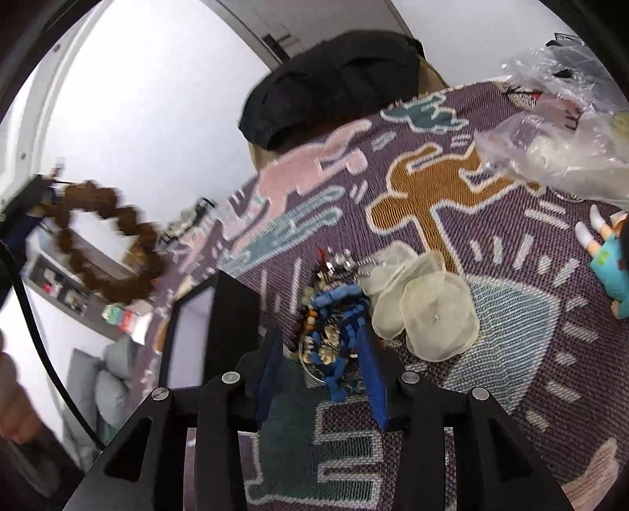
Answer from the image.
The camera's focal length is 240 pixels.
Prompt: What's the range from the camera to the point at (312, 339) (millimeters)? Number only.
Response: 168

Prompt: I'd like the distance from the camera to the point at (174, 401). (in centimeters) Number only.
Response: 6.2

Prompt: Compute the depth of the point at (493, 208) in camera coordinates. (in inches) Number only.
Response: 6.2

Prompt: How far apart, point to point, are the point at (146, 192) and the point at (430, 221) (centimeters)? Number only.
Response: 221.5

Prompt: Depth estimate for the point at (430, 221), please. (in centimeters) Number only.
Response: 18.7

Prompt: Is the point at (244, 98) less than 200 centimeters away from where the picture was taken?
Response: Yes

